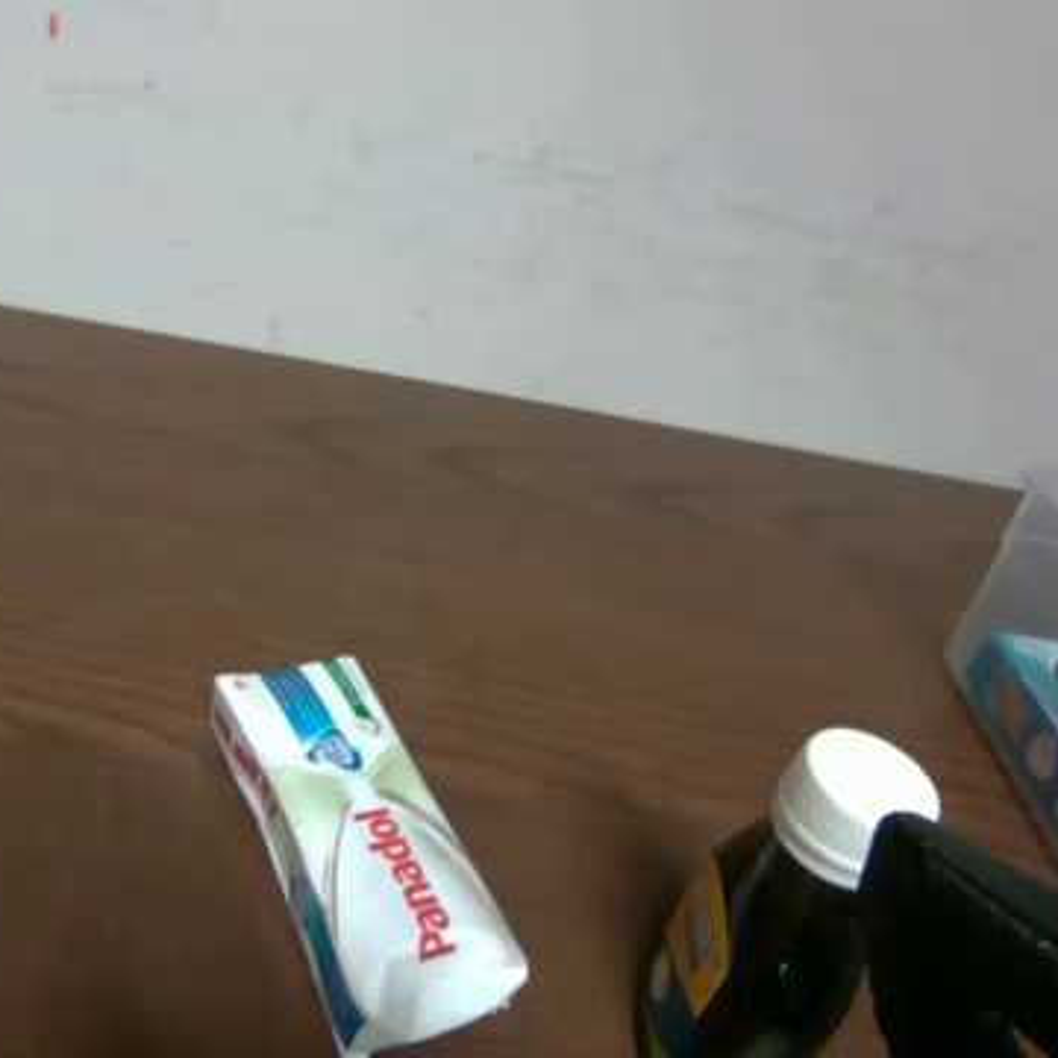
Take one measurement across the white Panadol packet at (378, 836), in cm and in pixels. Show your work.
Actual size ≈ 5.1 cm
Opposite edges: (278, 876), (442, 811)
Size in pixels = √((442 - 278)² + (876 - 811)²) = 176 px
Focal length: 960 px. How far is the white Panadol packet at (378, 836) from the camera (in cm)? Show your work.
Distance from the camera = focal length · actual size / size in pixels = 960 · 5.1 / 176 = 27.8 cm
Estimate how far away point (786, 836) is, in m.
0.211
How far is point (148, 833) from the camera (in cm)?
29.6
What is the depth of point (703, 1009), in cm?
23.2
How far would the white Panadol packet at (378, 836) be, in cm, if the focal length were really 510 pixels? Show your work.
Distance from the camera = focal length · actual size / size in pixels = 510 · 5.1 / 176 = 14.8 cm
